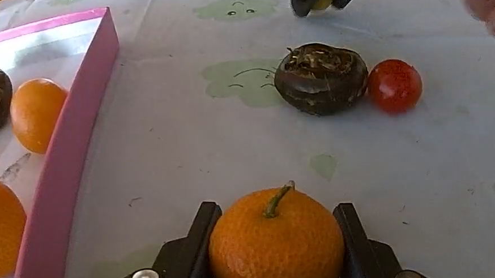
**Question:** Pushing it away from the image centre, which direction does the red tomato near (394, 83) go: left or right?
1: right
2: left
**Answer:** 1

**Question:** After trading the spots of the red tomato near (394, 83) and the dark brown wrinkled round fruit near (319, 78), which way would the red tomato near (394, 83) have moved in the picture, left or right?
1: left
2: right
**Answer:** 1

